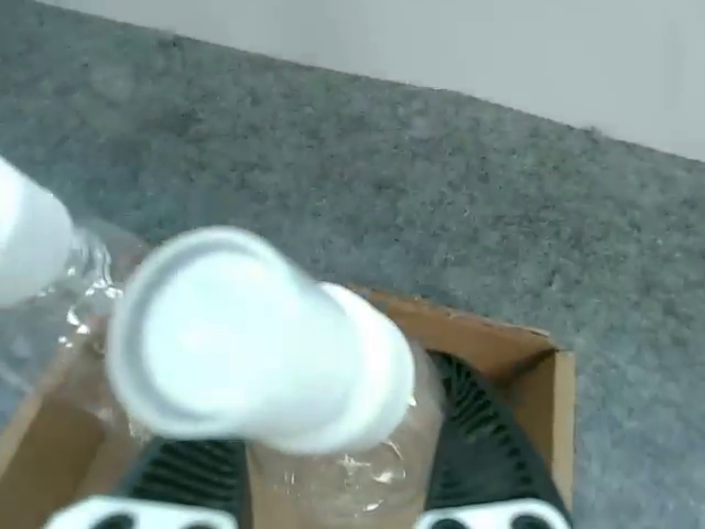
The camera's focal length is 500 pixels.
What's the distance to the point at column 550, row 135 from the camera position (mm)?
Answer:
About 257 millimeters
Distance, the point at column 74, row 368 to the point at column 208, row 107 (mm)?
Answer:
About 185 millimeters
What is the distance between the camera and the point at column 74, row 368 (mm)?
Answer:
About 107 millimeters
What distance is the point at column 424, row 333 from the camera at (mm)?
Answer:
About 171 millimeters
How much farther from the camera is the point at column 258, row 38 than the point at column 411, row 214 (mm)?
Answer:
About 43 millimeters
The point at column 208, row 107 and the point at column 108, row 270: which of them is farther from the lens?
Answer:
The point at column 208, row 107
